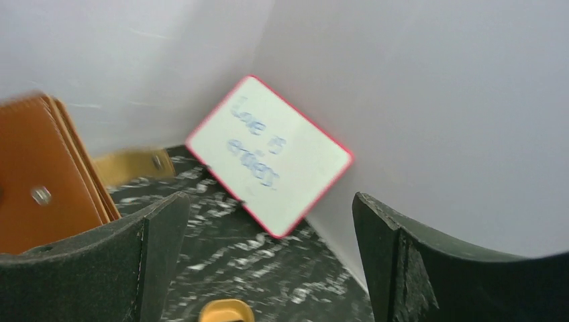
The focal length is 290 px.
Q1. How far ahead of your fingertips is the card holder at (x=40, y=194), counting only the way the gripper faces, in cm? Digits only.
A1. 0.7

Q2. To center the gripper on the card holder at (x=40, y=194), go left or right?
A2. left

